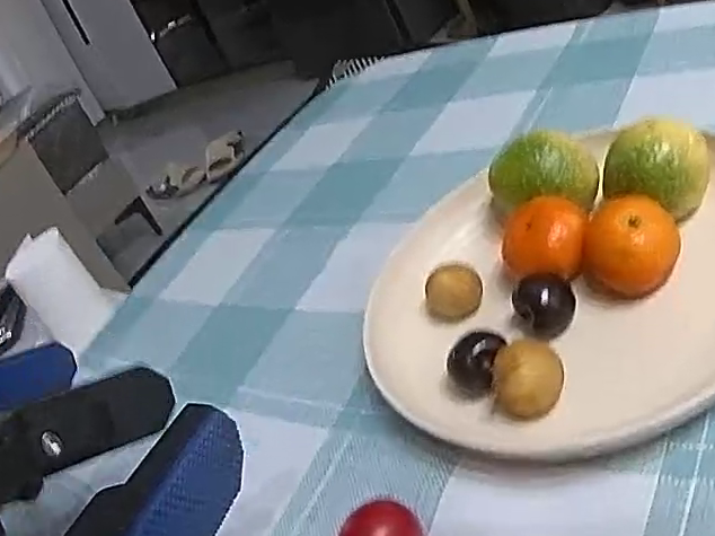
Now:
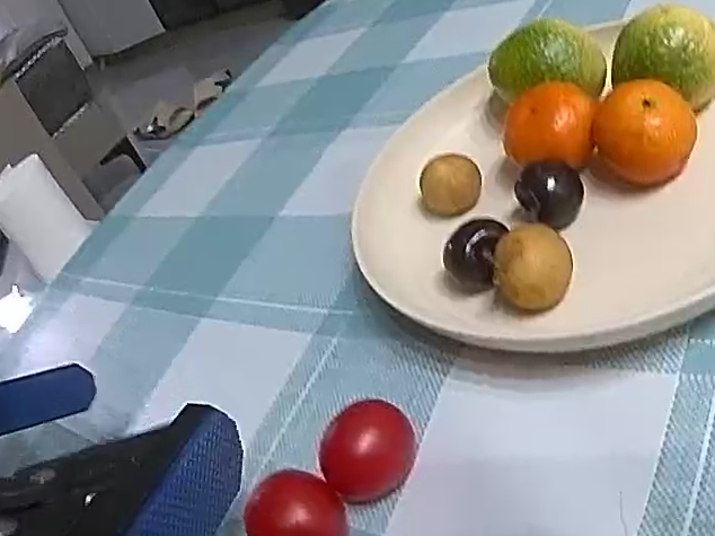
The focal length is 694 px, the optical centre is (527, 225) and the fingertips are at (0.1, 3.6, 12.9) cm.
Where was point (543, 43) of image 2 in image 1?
[538, 156]
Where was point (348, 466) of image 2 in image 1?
out of view
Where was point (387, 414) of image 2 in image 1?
[397, 512]
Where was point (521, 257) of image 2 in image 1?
[517, 371]
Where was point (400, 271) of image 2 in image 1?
[408, 376]
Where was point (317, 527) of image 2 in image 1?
out of view
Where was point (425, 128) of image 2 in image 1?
[430, 233]
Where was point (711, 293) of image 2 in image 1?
[689, 405]
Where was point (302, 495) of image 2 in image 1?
out of view
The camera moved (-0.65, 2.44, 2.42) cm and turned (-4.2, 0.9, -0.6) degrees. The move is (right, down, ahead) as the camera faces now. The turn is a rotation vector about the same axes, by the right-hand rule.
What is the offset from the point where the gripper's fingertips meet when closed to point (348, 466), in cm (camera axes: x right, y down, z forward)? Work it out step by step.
Same point in image 1: out of view, so can't triangulate
Depth by eye ≈ 19.0 cm
Right of the camera ≈ -5.2 cm
Down from the camera ≈ 7.1 cm
From the fingertips = (right, down, depth) − fingertips = (-5.2, 7.1, 19.0) − (0.1, 3.6, 12.9) = (-5.3, 3.5, 6.1) cm
Between the fingers? no
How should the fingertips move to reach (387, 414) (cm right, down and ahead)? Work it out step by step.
Same point in image 1: (397, 512)
Lens distortion: too large to triangulate
Depth by eye ≈ 20.2 cm
Right of the camera ≈ -4.2 cm
Down from the camera ≈ 5.7 cm
From the fingertips = (right, down, depth) − fingertips = (-4.2, 5.7, 20.2) − (0.1, 3.6, 12.9) = (-4.3, 2.1, 7.3) cm
Between the fingers? no
